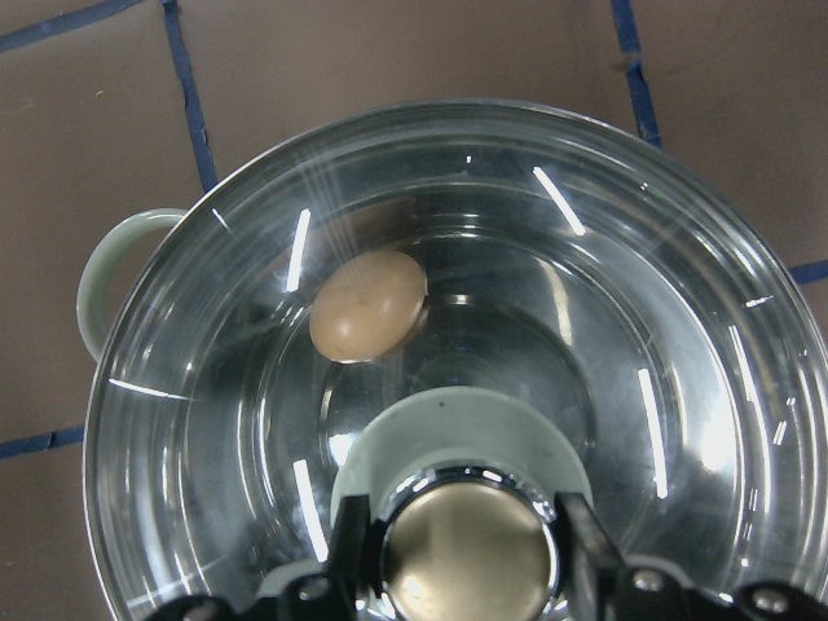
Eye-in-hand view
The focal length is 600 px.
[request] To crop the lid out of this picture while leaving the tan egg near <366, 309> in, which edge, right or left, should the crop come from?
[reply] right
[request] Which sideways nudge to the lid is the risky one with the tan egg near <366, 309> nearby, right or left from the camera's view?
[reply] left
